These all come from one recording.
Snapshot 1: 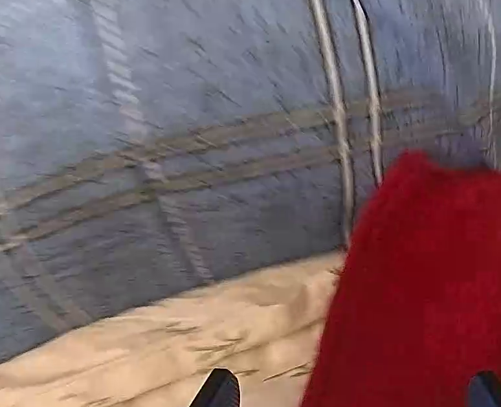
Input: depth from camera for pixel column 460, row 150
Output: 16.1 cm
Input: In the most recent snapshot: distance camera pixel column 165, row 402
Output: 16.2 cm
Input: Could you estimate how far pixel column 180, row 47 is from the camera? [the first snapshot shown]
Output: 13.1 cm
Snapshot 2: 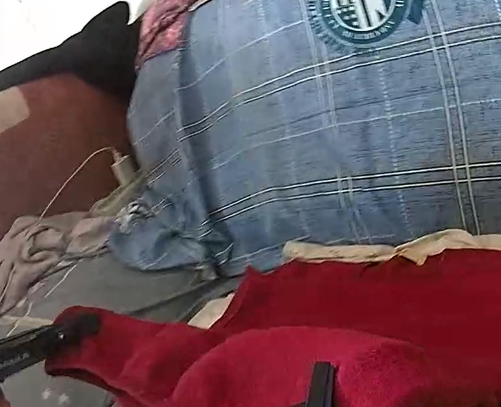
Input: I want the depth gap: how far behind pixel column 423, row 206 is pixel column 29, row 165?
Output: 31.0 cm
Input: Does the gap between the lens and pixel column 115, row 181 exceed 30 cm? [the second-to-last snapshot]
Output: No
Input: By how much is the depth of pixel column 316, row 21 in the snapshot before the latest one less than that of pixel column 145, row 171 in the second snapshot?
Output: 63.2 cm
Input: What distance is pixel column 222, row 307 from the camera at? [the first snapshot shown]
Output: 18.6 cm
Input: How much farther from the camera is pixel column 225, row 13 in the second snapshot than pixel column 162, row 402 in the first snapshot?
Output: 42.8 cm
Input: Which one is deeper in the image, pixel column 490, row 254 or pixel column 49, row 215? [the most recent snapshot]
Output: Pixel column 49, row 215
